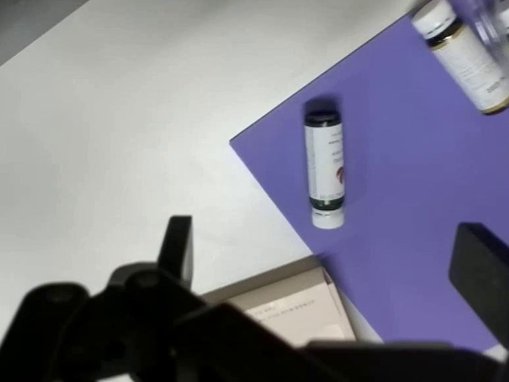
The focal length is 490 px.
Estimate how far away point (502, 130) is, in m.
0.33
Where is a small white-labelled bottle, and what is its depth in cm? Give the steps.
Pixel: (471, 65)
Opposite edges: (425, 6), (504, 108)
Apparent size = √((504 − 425)² + (108 − 6)²) = 129 px
Actual size ≈ 8.2 cm
Depth = focal length × actual size / apparent size = 490 × 8.2 / 129 = 31.1 cm
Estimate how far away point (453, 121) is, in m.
0.33
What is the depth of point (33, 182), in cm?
35.3
